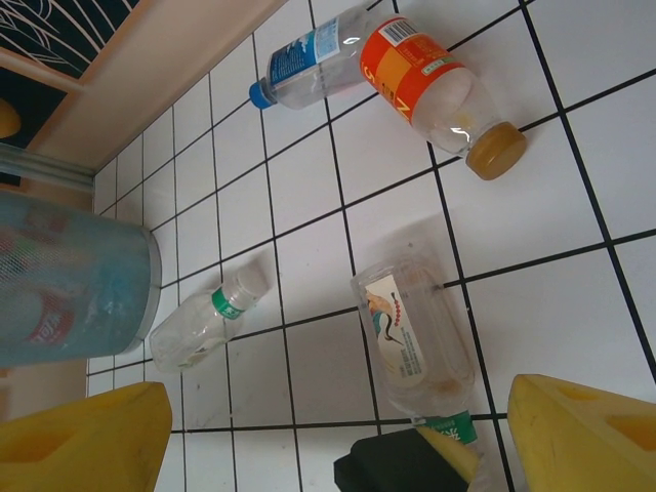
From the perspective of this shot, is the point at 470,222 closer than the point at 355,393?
Yes

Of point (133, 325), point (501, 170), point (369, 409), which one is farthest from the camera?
point (133, 325)

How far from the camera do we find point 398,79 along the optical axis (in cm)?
31.2

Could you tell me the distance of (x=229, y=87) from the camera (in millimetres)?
565

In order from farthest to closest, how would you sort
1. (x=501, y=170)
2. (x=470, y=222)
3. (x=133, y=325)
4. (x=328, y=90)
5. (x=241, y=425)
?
(x=133, y=325)
(x=241, y=425)
(x=328, y=90)
(x=470, y=222)
(x=501, y=170)

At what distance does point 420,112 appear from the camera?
30.6 centimetres

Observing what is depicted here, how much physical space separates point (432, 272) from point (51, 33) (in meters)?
0.608

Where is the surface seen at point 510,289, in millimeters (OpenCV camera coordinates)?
(133, 29, 293)

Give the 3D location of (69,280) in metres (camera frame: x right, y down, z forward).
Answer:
(-0.330, 0.038, 0.512)

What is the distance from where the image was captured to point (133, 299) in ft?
1.919

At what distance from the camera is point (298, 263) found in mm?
431

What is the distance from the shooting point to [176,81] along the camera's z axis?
0.662 m

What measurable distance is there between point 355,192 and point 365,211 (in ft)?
0.080

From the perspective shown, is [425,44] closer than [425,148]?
Yes

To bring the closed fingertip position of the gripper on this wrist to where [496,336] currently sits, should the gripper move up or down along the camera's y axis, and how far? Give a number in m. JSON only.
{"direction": "down", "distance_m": 0.029}

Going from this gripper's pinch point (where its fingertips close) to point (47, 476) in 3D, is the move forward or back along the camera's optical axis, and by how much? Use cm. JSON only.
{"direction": "back", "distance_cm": 3.7}

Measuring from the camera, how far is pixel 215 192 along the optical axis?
1.802 ft

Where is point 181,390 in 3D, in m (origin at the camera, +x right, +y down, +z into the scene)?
(-0.193, 0.185, 0.532)

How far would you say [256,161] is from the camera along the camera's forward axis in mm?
501

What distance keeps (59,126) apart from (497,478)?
0.856m

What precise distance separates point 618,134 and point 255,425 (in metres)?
0.417

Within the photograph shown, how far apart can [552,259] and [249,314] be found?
1.045 ft

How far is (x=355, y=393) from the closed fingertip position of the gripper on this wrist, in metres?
0.288

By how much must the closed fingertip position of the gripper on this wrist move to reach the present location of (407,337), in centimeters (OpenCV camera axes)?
(5.2, 2.5, 18.4)

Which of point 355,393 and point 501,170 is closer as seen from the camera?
point 501,170

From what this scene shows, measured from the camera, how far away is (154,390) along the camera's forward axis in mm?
87

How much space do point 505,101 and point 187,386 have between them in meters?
0.486
